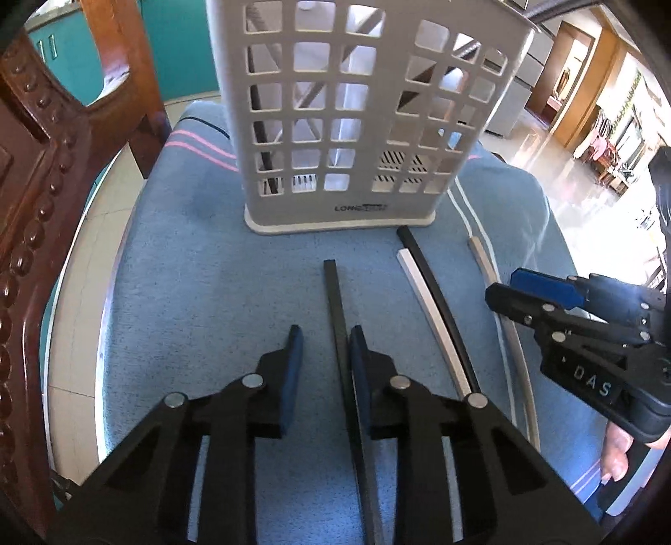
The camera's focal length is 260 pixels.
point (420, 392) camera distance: 2.8 in
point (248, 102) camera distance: 3.3 in
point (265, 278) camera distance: 5.5 in
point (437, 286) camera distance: 5.8 in
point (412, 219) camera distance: 6.7 in
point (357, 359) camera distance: 4.1 in
